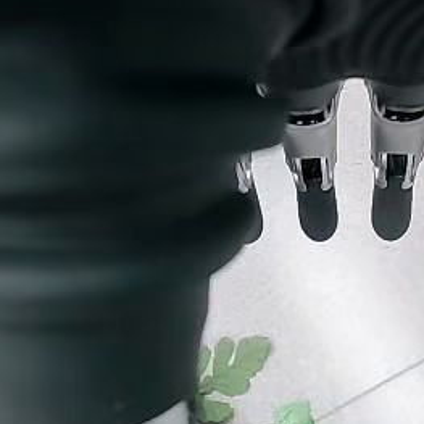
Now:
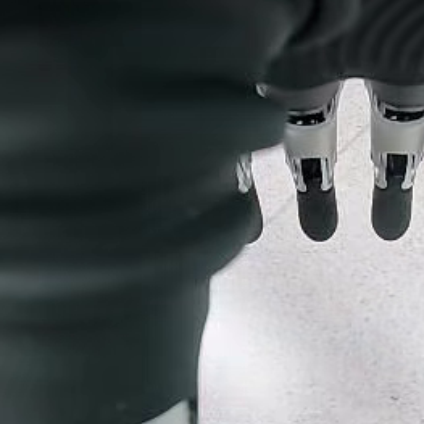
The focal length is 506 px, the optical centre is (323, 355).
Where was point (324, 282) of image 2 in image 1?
out of view
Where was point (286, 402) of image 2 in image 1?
out of view
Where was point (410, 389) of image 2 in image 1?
out of view
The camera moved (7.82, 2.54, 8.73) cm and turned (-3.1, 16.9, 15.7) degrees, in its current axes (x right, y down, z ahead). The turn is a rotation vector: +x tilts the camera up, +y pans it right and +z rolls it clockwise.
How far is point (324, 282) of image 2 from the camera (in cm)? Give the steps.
In image 1: out of view, so can't triangulate
Depth ~ 57.8 cm
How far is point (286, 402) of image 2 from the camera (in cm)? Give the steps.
In image 1: out of view, so can't triangulate
Depth ~ 55.8 cm
